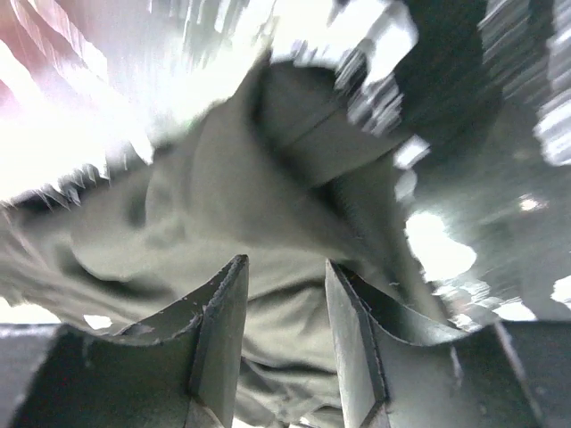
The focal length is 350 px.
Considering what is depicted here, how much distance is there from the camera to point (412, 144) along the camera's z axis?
0.313 ft

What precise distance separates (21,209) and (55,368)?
0.271 meters

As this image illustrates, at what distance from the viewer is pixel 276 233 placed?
0.428ft

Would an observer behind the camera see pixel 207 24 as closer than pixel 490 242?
Yes

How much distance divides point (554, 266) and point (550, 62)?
0.067m

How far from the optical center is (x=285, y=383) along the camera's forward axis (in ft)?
0.990

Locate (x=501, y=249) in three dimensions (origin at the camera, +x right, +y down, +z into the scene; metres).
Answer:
(0.068, 0.010, 0.111)

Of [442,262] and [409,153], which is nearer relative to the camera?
[409,153]

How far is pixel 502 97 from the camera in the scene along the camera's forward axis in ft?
0.257

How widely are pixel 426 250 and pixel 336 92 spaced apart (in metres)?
0.066

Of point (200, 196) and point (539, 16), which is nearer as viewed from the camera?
point (539, 16)

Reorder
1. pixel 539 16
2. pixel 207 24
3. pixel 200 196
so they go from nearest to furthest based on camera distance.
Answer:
pixel 539 16 < pixel 207 24 < pixel 200 196

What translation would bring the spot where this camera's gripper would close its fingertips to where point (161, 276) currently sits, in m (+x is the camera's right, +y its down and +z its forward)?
(-0.075, 0.016, 0.061)

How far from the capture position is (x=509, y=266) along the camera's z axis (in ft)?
0.379

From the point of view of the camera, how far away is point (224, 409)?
97 millimetres

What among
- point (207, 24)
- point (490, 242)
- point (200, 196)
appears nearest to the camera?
point (207, 24)

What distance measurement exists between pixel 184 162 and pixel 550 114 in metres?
0.113

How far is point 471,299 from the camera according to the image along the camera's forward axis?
0.136 meters

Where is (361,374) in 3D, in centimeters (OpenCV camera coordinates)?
(1.6, 3.5, 7.8)

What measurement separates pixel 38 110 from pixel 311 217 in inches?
4.97

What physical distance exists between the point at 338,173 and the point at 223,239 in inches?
2.49

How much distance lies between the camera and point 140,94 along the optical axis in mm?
119

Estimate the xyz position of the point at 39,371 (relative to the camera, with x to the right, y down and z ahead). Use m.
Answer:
(-0.023, 0.014, 0.032)

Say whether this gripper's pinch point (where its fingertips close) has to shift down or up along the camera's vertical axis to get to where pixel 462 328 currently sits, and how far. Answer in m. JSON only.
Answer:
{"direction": "down", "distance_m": 0.030}

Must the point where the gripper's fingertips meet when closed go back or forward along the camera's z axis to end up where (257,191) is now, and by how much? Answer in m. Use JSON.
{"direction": "back", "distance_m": 0.032}

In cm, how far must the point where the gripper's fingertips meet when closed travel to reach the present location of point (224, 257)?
3.3

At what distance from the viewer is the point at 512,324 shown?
0.034 meters
